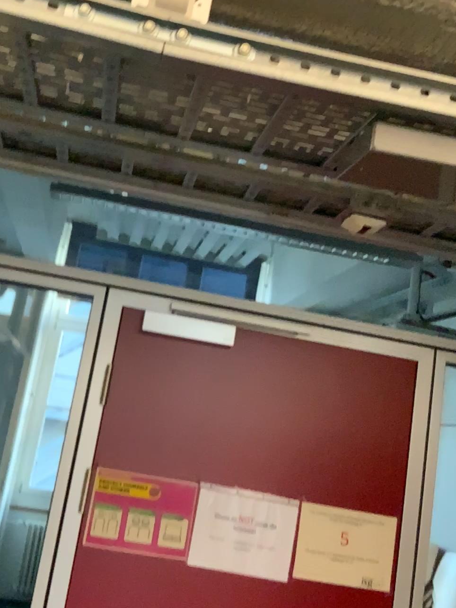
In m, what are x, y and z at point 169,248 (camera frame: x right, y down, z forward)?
(-0.27, -0.25, 3.43)

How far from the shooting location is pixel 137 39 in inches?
44.7

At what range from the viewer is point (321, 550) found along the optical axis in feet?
7.44

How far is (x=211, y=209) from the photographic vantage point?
189 centimetres

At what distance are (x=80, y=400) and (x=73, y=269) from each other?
0.44m

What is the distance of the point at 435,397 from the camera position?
7.90ft

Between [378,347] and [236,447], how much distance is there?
1.79 ft

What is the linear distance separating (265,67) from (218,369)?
1.26 m

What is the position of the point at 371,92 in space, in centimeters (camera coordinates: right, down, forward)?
(23, -33, 118)

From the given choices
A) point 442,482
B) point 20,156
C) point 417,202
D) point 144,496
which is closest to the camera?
point 417,202

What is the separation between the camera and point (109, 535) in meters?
2.17

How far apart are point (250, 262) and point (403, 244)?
5.50 feet

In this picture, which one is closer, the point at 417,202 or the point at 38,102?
the point at 38,102

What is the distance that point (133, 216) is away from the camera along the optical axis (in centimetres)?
344

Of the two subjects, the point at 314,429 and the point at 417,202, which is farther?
the point at 314,429

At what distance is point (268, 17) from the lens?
50.1 inches

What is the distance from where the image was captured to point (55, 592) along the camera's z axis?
2103 mm

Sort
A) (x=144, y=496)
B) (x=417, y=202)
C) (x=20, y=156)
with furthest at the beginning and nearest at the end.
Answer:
(x=144, y=496)
(x=20, y=156)
(x=417, y=202)

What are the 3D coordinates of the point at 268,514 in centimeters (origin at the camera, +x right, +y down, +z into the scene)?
(12, 61, 225)

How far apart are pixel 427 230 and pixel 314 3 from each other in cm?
68

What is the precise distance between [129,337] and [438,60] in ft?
4.14

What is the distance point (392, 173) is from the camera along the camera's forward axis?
1.32 meters
